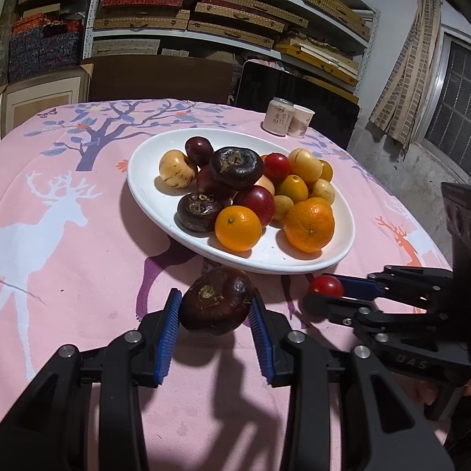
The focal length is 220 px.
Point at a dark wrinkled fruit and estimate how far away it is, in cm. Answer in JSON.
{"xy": [216, 304], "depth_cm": 9.9}
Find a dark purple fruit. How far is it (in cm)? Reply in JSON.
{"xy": [197, 146], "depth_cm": 20.0}
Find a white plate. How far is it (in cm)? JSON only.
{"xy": [272, 255], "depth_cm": 19.0}
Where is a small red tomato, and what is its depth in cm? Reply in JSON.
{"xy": [327, 285], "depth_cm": 15.0}
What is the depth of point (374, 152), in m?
1.28
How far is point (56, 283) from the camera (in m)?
0.13
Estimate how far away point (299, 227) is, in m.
0.18
